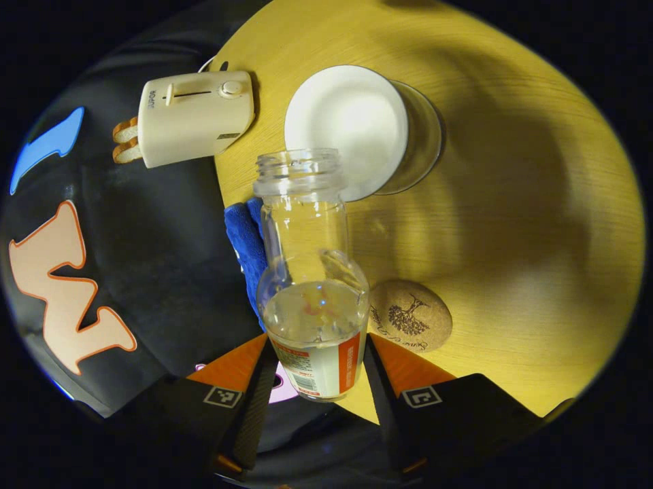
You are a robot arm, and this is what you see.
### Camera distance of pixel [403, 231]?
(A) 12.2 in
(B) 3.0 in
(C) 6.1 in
(C)

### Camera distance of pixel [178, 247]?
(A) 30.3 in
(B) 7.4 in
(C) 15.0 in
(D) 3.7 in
(C)

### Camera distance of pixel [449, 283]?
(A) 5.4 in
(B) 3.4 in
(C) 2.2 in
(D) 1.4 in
(A)

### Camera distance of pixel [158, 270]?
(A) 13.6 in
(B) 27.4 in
(A)

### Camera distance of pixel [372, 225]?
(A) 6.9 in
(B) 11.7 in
(A)

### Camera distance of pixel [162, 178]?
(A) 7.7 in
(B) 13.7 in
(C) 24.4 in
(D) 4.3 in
(B)

